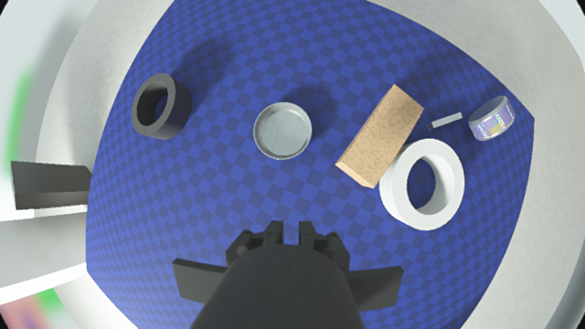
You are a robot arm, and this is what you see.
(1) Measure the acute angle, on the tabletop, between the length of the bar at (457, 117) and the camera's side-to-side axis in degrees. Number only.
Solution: 18
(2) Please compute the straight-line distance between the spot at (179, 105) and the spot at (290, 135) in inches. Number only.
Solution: 6.9
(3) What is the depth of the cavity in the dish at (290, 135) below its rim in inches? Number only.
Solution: 0.7
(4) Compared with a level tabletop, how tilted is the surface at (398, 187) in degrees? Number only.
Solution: 0
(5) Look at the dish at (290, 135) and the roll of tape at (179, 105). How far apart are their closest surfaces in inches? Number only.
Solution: 5.0
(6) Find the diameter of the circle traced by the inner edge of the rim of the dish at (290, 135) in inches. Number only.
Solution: 2.9
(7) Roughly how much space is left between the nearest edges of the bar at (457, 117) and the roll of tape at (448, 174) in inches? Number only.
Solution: 1.0
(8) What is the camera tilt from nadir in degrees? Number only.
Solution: 7
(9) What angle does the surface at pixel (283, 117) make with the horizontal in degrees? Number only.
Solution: 0
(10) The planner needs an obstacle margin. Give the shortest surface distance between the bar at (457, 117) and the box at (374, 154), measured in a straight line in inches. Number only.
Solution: 1.4
